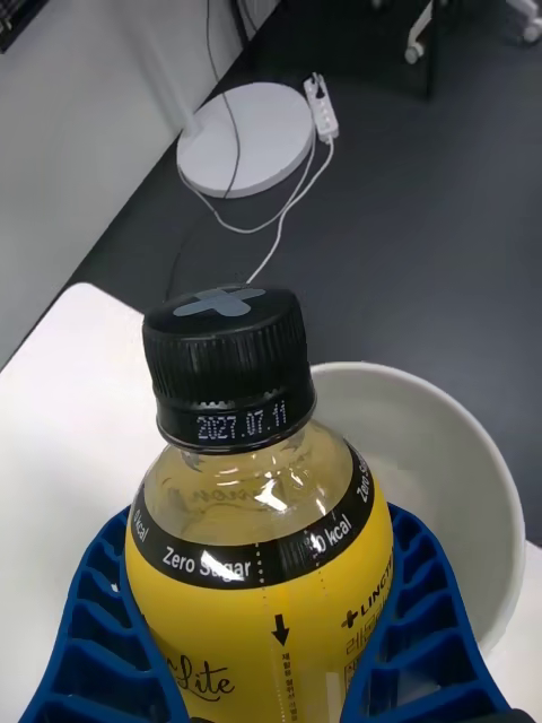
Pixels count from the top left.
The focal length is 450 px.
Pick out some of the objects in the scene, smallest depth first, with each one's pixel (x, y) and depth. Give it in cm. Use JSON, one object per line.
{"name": "white bowl", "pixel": [430, 459], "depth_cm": 36.1}
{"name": "white caster wheel", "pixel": [414, 52], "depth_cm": 168.2}
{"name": "white round base", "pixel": [274, 124], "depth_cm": 169.6}
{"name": "white power strip", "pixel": [317, 97], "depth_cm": 171.1}
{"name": "white caster wheel", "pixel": [377, 5], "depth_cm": 188.4}

